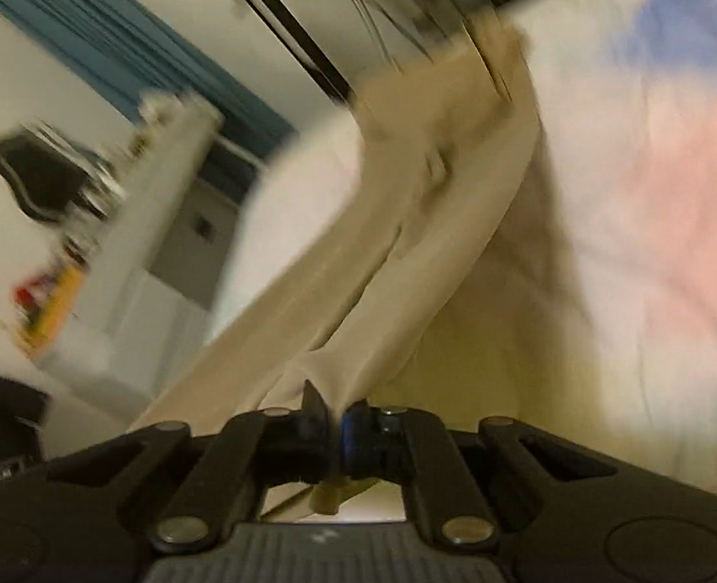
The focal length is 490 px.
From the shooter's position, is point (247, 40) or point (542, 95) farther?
point (247, 40)

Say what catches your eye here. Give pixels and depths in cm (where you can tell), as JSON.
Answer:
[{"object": "bed", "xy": [679, 208], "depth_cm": 30.4}, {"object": "tan trousers", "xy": [424, 235]}]

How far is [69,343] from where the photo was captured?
115.5cm

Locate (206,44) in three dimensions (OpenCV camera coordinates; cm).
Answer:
(-60.2, -99.6, 172.6)

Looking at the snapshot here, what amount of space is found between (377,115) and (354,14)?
4.082ft

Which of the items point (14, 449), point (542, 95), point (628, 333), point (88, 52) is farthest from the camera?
point (88, 52)

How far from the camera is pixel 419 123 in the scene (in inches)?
20.74

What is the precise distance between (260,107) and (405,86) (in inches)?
59.98

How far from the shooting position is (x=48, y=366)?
49.65 inches

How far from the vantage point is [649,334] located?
282mm

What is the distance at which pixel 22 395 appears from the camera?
1.04 m

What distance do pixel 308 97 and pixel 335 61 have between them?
0.788ft

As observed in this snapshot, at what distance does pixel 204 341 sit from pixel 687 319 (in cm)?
138.5

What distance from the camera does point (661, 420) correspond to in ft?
0.82

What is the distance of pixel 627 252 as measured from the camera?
1.051ft

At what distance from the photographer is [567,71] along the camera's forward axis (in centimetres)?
45.3

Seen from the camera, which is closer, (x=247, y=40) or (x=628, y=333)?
(x=628, y=333)

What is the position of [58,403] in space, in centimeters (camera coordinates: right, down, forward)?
(-94.5, 36.7, 131.3)
